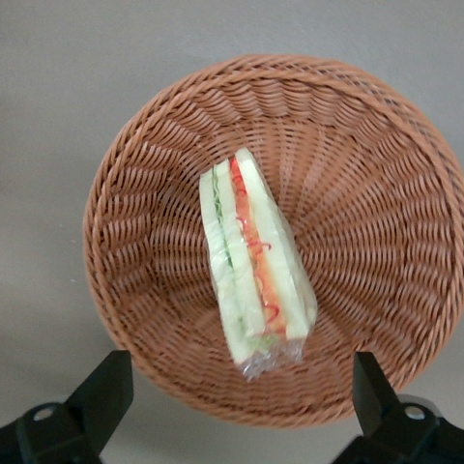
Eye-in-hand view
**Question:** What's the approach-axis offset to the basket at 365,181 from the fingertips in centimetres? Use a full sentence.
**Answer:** In the gripper's forward direction, the gap from the tips to the basket at 365,181 measures 15.4cm.

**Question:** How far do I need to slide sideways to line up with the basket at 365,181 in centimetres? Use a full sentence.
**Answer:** Measured sideways from the fingers, the position of the basket at 365,181 is 8.8cm right.

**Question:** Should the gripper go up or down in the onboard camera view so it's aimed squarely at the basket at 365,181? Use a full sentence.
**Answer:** In the camera picture, the jaws need to travel toward the basket at 365,181 by going up.

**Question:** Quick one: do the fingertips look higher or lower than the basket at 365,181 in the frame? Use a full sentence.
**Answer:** The fingertips are lower in the frame.

